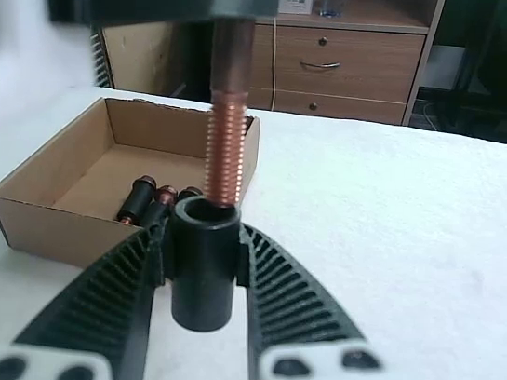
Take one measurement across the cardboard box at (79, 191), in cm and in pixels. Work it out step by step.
Real size: about 18.2 cm
Edges: (7, 241), (197, 111)
Size in pixels = sqrt((197 - 7)^2 + (241 - 111)^2) = 230 px
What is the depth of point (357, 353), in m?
0.078
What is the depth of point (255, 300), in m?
0.099
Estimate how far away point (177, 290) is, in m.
0.135
